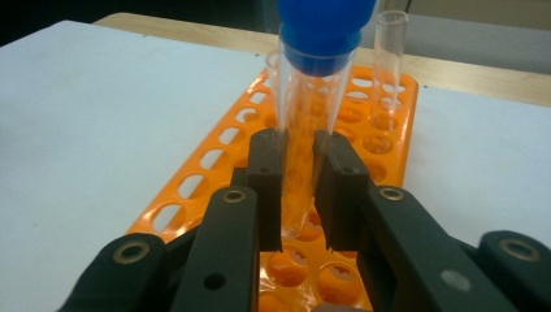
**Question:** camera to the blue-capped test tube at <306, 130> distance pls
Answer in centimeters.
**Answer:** Its depth is about 7.2 cm.

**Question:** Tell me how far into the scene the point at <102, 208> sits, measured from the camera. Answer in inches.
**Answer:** The depth is 8.5 in.

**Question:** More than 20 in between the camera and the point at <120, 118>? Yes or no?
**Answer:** no

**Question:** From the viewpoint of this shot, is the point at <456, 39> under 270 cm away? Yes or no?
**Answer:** yes

